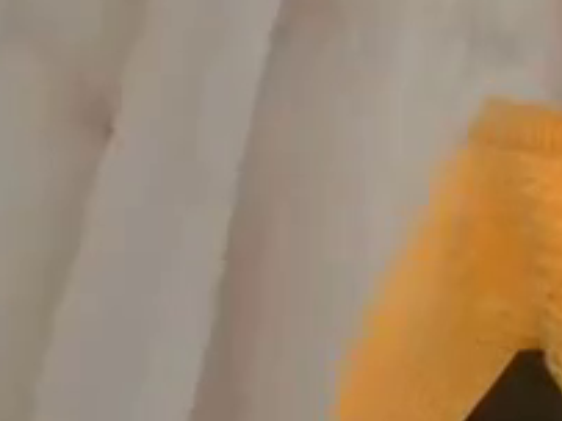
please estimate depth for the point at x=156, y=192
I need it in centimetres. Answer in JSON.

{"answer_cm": 30.0}

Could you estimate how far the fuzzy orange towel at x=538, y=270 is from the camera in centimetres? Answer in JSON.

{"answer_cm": 10.3}

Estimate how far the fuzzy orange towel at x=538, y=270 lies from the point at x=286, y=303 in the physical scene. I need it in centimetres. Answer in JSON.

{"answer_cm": 17.5}

